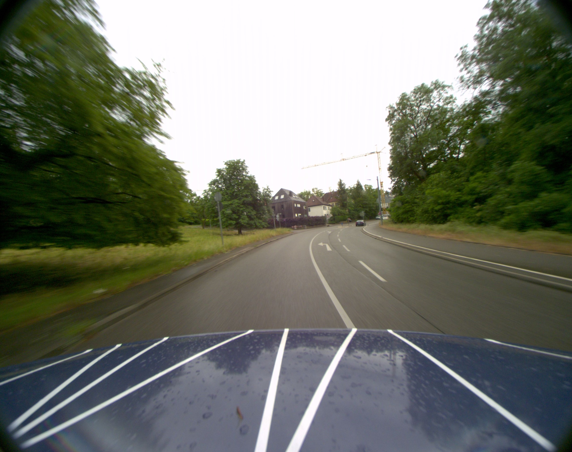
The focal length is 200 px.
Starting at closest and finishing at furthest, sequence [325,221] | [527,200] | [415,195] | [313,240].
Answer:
[527,200]
[313,240]
[415,195]
[325,221]

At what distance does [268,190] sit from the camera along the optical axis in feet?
119

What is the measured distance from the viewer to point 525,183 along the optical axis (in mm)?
10443

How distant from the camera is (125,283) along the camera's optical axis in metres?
5.50

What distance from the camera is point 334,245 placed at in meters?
15.0

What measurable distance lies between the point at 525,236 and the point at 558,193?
4.82m

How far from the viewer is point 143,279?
6.08 meters

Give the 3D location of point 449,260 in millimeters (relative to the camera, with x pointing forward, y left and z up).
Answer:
(7886, -6360, -1264)

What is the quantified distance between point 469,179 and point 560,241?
1712 centimetres

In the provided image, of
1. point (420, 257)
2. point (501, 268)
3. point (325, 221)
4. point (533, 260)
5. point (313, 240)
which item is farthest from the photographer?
point (325, 221)

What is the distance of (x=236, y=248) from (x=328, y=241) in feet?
26.5

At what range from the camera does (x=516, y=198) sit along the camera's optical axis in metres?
11.0

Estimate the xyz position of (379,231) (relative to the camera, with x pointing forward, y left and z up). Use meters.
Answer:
(26.12, -12.07, -0.37)

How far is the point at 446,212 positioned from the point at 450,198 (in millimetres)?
1374

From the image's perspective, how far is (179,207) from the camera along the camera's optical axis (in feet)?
23.1

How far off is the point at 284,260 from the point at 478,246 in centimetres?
948

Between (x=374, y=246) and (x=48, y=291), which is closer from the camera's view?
(x=48, y=291)

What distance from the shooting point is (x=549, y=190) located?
1015 centimetres

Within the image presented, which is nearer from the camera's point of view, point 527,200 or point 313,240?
point 527,200

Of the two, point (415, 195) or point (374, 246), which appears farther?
point (415, 195)

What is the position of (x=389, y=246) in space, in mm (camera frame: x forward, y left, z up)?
(13635, -6958, -1216)

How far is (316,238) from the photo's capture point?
70.8 feet

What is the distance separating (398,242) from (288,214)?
41.5m
